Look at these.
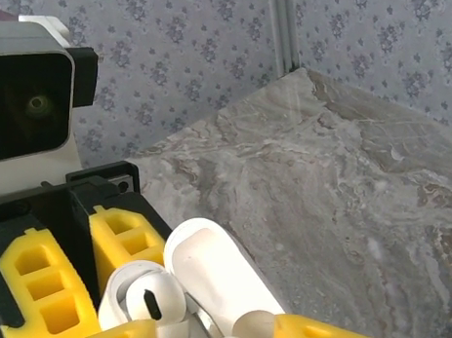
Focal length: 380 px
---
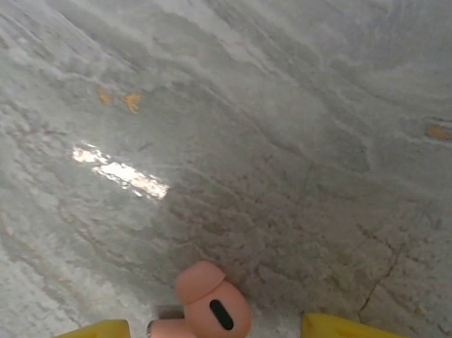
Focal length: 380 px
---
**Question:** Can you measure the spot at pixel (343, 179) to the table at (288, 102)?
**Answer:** About 21 millimetres

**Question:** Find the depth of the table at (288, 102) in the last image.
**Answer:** About 84 millimetres

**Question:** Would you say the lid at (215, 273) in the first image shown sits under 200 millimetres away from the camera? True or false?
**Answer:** True

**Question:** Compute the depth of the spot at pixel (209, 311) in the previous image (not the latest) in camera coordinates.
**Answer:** About 101 millimetres

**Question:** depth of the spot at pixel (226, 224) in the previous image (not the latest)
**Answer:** About 541 millimetres

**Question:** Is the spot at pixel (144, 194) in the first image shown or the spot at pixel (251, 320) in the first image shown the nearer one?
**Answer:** The spot at pixel (251, 320) in the first image shown

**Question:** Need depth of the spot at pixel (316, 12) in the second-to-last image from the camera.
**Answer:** About 772 millimetres

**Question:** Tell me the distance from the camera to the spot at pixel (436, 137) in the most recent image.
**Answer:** About 79 millimetres

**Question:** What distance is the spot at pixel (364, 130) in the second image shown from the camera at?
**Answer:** About 82 millimetres

